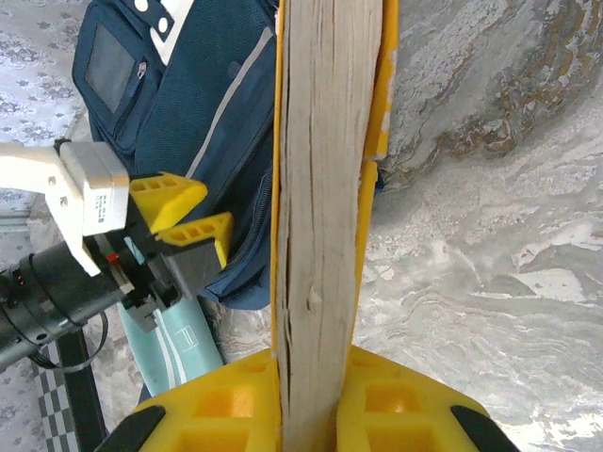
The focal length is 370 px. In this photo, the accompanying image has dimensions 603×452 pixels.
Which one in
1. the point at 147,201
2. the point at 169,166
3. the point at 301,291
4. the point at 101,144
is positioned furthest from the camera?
the point at 169,166

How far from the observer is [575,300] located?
21.6 cm

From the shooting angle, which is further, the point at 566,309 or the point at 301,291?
the point at 566,309

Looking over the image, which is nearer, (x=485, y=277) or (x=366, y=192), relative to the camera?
(x=366, y=192)

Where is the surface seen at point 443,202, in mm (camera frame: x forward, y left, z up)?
(261, -99, 16)

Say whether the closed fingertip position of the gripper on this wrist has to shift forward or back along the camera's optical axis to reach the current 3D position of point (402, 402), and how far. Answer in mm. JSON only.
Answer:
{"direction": "back", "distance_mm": 22}

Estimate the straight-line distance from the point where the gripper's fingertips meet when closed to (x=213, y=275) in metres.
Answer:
0.171

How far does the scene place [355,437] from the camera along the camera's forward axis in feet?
0.182

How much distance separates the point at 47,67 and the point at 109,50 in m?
0.243

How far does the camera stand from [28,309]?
0.213m

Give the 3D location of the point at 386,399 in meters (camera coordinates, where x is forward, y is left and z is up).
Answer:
(0.072, -0.016, -0.034)

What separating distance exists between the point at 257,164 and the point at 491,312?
0.661 ft

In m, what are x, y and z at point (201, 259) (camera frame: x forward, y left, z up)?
(0.246, 0.068, -0.023)

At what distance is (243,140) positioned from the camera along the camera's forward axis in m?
0.288

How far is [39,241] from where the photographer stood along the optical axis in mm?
805

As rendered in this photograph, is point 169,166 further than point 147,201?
Yes

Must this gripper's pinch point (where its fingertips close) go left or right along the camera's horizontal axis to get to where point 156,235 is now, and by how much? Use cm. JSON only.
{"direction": "left", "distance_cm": 9.8}

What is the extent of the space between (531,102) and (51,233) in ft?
2.789

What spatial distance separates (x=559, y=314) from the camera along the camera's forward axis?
222 millimetres

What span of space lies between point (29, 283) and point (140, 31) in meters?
0.258

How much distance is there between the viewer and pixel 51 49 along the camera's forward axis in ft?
1.760

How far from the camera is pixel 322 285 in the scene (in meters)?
0.063

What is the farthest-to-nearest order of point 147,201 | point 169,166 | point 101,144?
point 169,166 → point 147,201 → point 101,144

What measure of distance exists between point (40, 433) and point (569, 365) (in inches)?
36.00

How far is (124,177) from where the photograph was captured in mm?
189

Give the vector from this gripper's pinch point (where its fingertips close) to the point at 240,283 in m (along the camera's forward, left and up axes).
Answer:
(0.218, 0.054, -0.014)

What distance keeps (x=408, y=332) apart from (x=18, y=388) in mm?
835
